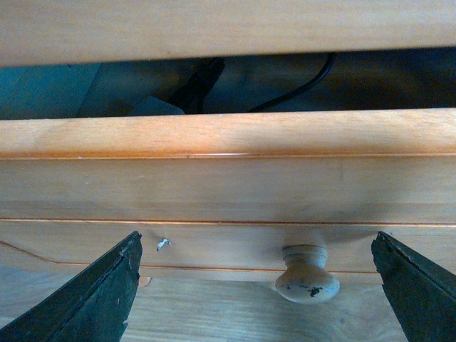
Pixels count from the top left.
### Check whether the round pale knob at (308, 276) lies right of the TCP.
yes

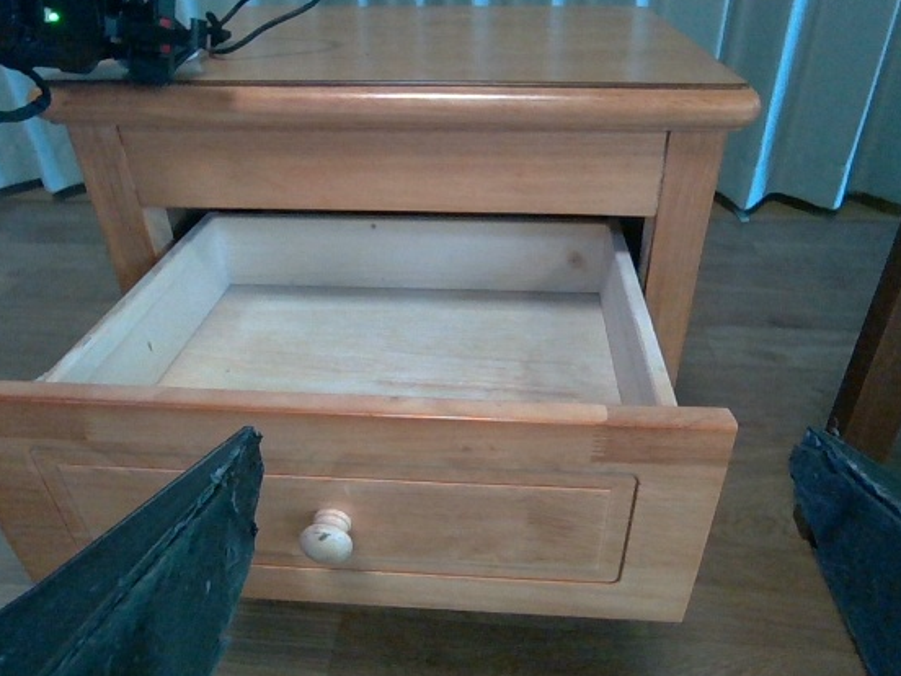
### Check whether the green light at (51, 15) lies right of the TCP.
no

